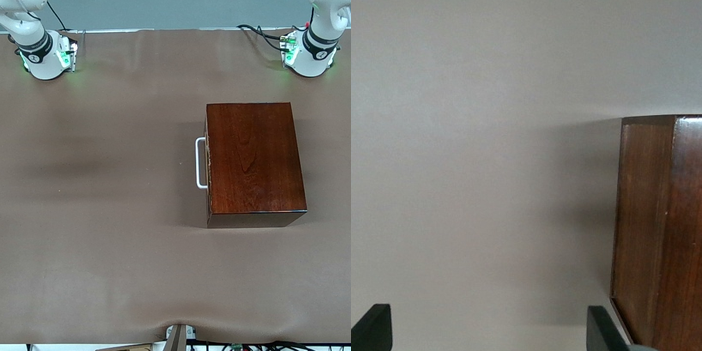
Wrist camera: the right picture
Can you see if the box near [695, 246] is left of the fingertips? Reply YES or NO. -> NO
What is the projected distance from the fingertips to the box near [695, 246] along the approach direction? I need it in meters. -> About 0.235 meters
